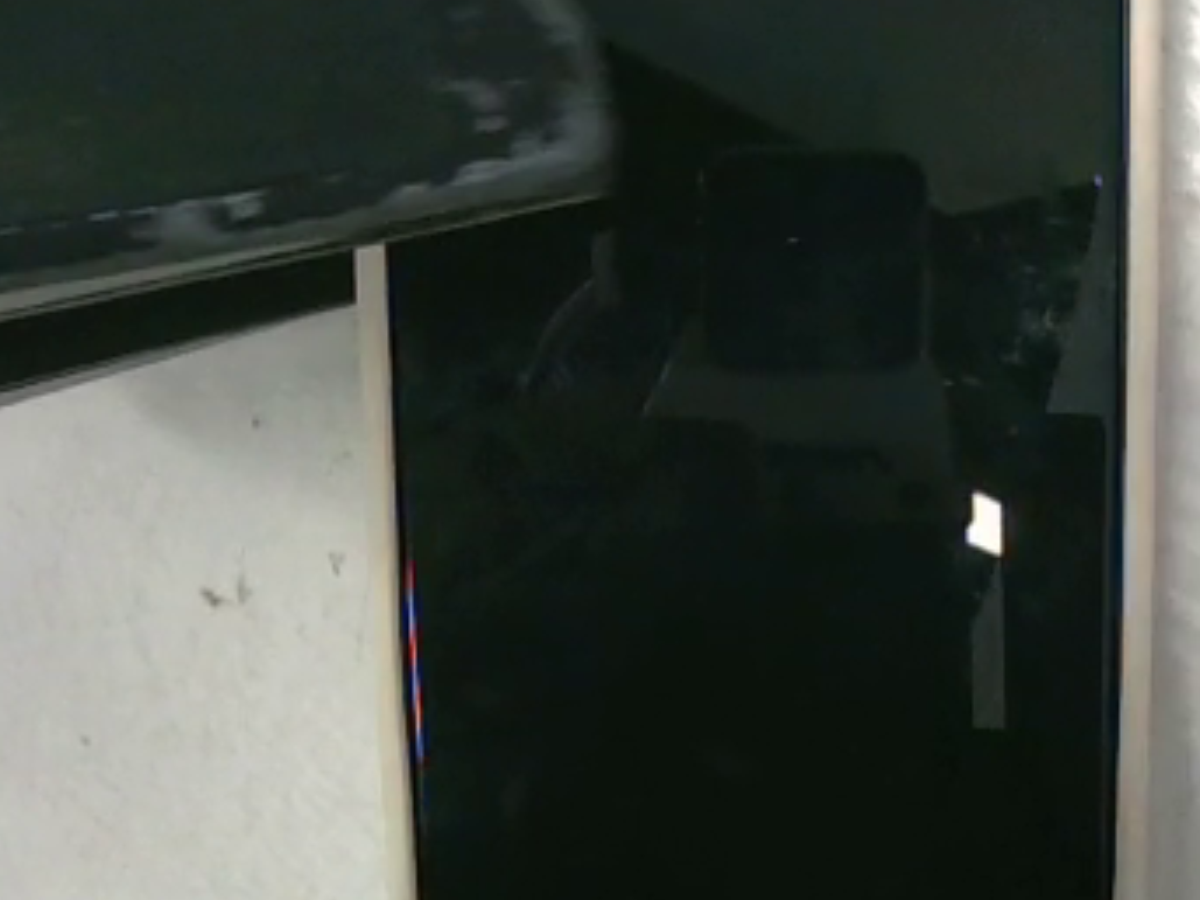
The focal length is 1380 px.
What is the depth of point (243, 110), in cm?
7.9
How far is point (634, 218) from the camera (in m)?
0.12
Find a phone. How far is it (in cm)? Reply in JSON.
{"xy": [760, 516], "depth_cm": 12.3}
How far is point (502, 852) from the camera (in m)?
0.13
